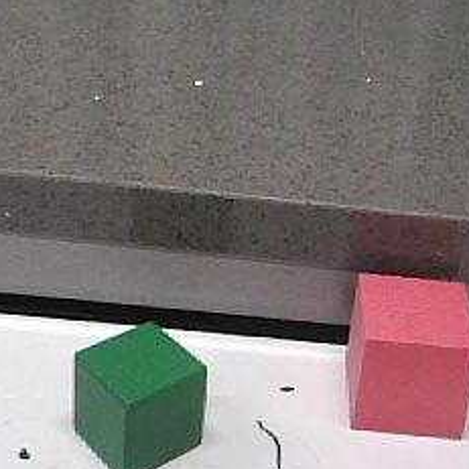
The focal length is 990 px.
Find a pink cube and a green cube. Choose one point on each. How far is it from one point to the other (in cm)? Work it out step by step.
Pink cube: pixel (417, 342), depth: about 50.1 cm
Green cube: pixel (141, 386), depth: about 47.0 cm
Gap in the image plane: about 13.6 cm
Depth gap = 50.1 - 47.0 = 3.1 cm
Distance = sqrt(gap in the image plane^2 + depth gap^2) = sqrt(13.6^2 + 3.1^2) = 13.9 cm
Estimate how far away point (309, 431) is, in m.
0.524
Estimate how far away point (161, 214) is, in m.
0.557
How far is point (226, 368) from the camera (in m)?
0.562
